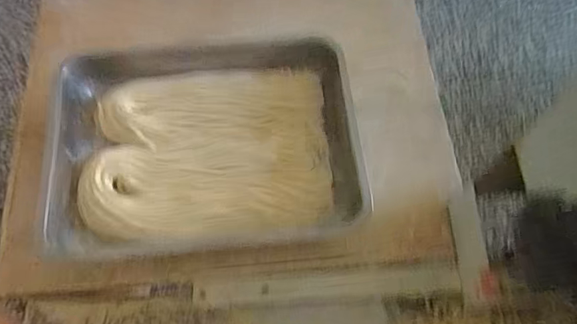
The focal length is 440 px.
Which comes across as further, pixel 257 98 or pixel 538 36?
pixel 538 36

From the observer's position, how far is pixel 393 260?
58.0cm

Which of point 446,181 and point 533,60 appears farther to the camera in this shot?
point 533,60

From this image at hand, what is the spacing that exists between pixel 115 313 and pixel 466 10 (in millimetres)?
1568

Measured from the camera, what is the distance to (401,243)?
59.1cm

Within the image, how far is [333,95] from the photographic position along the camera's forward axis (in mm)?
614

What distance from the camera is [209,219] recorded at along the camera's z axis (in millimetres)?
557

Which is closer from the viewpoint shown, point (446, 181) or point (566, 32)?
point (446, 181)

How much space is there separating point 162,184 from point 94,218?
0.09m

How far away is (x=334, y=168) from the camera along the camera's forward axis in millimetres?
590

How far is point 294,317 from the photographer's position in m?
0.59

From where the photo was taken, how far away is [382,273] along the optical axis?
572 millimetres

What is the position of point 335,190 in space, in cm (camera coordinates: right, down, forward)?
(6.1, 3.7, 57.6)

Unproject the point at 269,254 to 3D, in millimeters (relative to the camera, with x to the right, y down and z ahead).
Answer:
(-24, 117, 561)

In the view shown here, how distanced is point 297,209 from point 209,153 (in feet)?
0.46

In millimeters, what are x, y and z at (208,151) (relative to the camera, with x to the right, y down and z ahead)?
(-107, -15, 591)

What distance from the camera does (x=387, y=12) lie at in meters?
0.74

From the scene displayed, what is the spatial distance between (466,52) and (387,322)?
4.187 ft

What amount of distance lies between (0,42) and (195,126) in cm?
128.0

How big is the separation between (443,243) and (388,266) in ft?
0.27

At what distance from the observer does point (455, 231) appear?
1.967 ft
